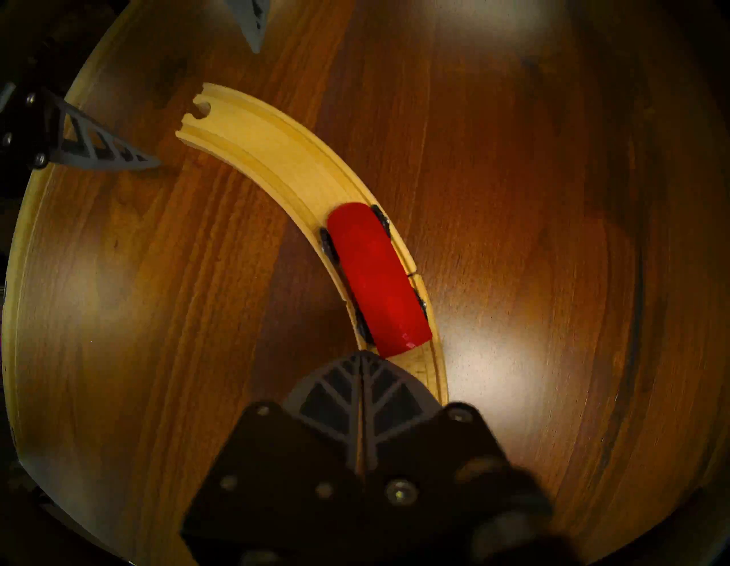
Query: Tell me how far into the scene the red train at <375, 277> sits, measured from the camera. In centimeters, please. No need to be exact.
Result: 12cm
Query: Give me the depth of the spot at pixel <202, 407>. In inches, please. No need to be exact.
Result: 6in
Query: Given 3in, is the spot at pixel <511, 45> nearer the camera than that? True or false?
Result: false
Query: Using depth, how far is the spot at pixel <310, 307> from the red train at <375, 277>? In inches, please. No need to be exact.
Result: 2in
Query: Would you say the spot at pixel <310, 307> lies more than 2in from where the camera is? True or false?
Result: true
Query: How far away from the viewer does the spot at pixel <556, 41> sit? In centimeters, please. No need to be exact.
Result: 16cm
